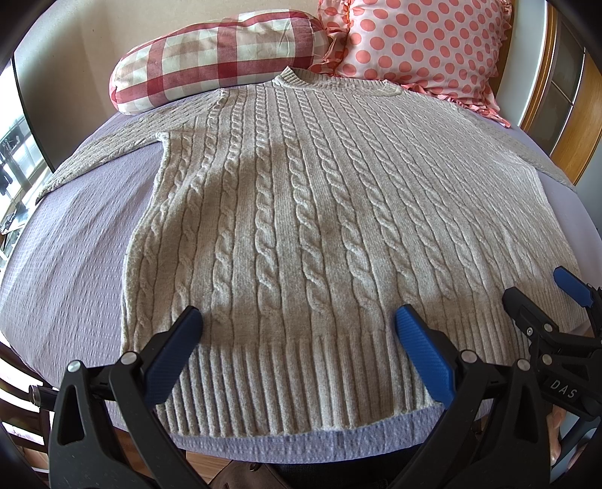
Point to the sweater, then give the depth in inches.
<309, 226>, 5.4 in

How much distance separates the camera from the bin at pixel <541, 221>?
This photo doesn't show any bin.

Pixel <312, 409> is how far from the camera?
It's roughly 3.3 in from the lens.

